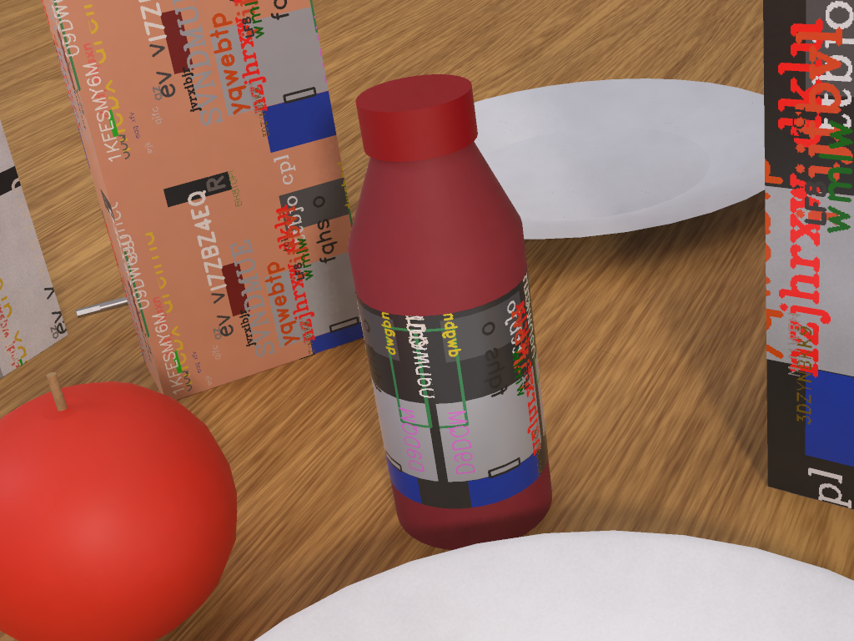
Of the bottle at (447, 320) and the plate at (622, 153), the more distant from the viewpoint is the plate.
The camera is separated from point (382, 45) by 867 mm.
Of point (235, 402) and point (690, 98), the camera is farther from point (690, 98).
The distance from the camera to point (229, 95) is 410 mm.
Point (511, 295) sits 316 mm from the camera.
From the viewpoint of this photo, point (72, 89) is 404 mm away.
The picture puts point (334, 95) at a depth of 771 mm.
